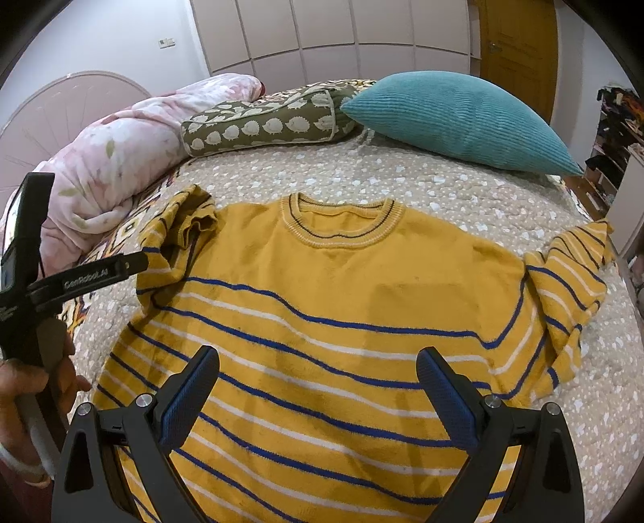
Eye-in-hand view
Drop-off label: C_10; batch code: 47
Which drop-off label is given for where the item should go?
The drop-off label is C_10.

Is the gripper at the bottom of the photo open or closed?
The gripper is open.

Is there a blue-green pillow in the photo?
Yes, there is a blue-green pillow at the back of the bed.

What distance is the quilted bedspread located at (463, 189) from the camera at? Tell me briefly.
Roughly 285 mm from the viewpoint.

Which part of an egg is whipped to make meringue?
The egg white

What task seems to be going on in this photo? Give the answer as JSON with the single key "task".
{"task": "folding a shirt on a bed"}

